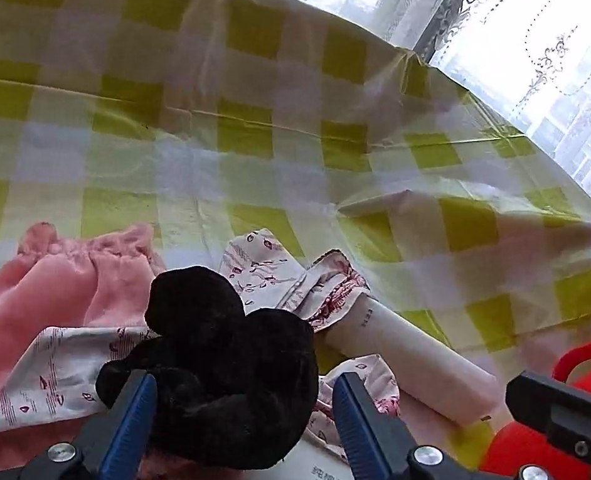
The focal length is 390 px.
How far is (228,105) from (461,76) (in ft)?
1.417

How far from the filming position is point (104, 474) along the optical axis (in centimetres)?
6.2

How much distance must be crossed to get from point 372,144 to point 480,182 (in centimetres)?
12.8

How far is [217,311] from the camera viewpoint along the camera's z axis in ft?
0.439

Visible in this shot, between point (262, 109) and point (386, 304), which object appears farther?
point (262, 109)

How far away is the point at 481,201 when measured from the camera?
37.1 cm

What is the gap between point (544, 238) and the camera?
350 mm

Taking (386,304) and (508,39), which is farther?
(508,39)

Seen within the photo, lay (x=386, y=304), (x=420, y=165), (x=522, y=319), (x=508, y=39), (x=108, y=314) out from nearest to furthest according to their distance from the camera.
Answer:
(x=108, y=314) < (x=386, y=304) < (x=522, y=319) < (x=420, y=165) < (x=508, y=39)

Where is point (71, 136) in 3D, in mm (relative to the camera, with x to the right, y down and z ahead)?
(-171, -86, 259)

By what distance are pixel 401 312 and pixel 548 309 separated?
0.183 metres

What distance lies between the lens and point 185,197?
291 mm

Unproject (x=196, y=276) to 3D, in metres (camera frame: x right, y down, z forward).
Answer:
(-0.038, 0.014, 0.145)

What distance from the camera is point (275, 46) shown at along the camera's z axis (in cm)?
36.1

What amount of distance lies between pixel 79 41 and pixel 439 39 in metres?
0.498

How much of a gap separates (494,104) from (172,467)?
70.7 centimetres

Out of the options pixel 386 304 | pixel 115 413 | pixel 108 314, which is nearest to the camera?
pixel 115 413

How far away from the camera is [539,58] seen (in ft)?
1.706

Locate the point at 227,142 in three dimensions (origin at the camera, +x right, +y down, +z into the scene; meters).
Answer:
(-0.060, -0.090, 0.343)

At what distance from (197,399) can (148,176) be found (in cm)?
22.0

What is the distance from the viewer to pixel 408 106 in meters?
0.446

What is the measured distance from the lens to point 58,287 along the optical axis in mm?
162
